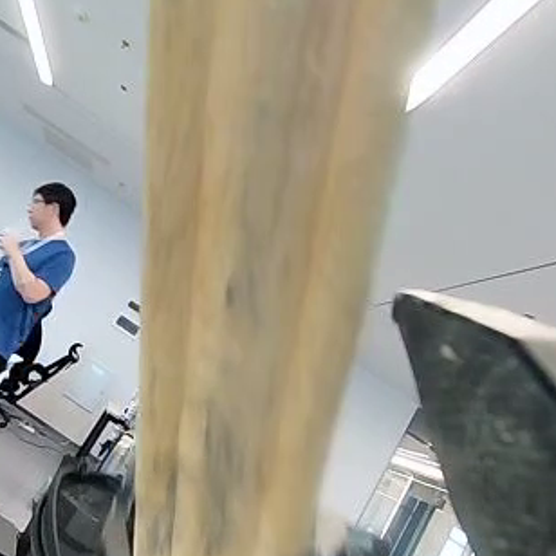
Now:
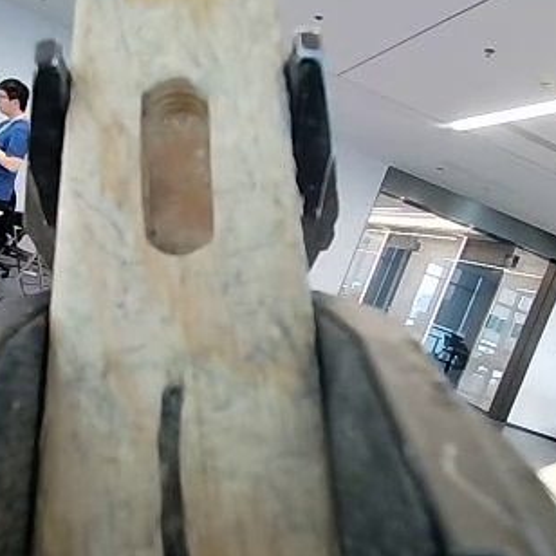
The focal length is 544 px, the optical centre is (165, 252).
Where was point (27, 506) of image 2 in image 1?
on the gripper
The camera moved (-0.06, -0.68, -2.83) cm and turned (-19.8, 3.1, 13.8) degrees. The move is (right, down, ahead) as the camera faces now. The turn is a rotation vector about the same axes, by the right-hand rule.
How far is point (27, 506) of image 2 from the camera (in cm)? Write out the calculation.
Same point in image 1: it moves with the camera, so can't triangulate
Estimated depth ≈ 7.5 cm
